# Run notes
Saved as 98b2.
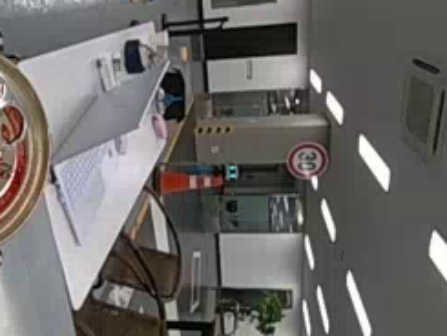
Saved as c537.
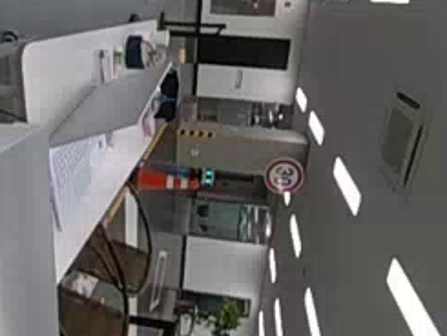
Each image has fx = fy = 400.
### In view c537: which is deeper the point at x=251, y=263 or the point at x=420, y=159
I think the point at x=251, y=263.

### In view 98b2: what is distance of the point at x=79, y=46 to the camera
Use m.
0.979 meters from the camera.

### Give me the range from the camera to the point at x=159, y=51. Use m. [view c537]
It's about 1.626 meters away.

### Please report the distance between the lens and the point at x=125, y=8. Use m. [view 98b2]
It's about 3.874 meters away.

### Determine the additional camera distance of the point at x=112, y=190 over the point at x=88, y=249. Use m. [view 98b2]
0.201 meters, approximately.

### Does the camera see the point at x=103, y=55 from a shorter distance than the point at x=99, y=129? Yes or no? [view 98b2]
no

